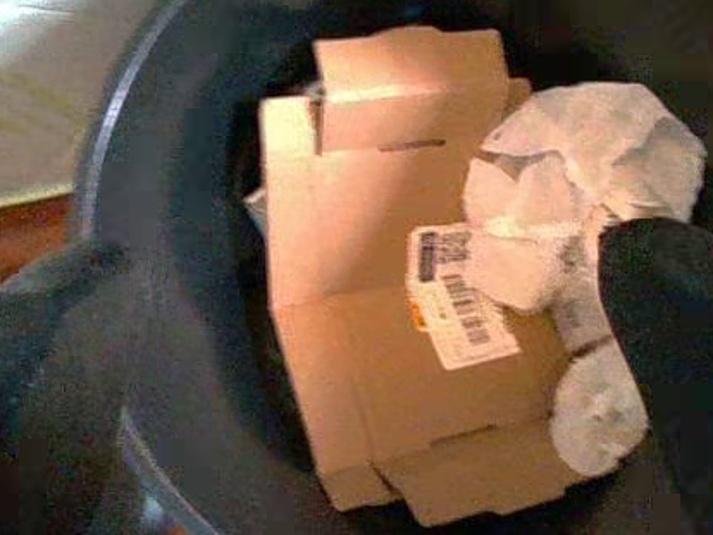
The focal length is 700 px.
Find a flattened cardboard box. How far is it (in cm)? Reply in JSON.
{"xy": [359, 298], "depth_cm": 41.8}
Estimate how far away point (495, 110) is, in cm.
39.0
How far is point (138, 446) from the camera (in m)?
0.259
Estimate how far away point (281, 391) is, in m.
0.379
